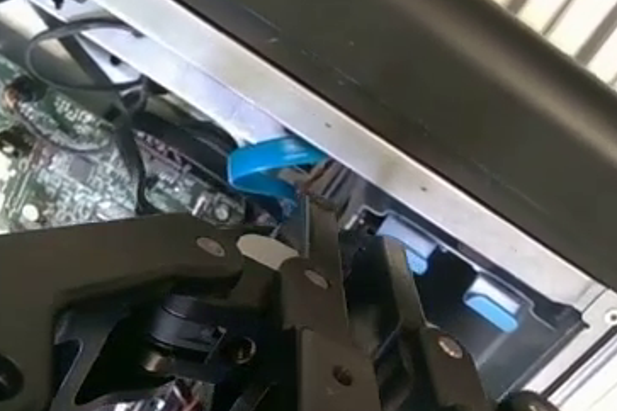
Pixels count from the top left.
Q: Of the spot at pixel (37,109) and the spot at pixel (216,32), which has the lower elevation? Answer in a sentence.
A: The one that's lower is the spot at pixel (37,109).
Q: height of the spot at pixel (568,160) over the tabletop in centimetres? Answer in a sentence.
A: Measured up from the tabletop, the spot at pixel (568,160) is at 15.6 centimeters.
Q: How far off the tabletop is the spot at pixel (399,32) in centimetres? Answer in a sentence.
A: The spot at pixel (399,32) is 15.5 centimeters above the tabletop.
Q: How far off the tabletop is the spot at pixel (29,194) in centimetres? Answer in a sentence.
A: The spot at pixel (29,194) is 0.0 centimeters above the tabletop.
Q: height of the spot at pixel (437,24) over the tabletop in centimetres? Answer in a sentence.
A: Relative to the tabletop, the height of the spot at pixel (437,24) is 15.3 centimeters.
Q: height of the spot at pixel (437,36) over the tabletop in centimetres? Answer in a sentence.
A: Measured up from the tabletop, the spot at pixel (437,36) is at 15.4 centimeters.
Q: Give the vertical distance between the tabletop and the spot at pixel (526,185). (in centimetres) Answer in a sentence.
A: The spot at pixel (526,185) is 15.7 centimeters above the tabletop.
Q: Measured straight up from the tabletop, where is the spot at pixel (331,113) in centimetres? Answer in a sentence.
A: Measured up from the tabletop, the spot at pixel (331,113) is at 15.5 centimeters.
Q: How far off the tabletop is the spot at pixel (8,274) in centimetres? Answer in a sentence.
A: The spot at pixel (8,274) is 24.8 centimeters above the tabletop.
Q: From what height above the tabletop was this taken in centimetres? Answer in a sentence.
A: The lens's height over the tabletop is 31.6 centimeters.
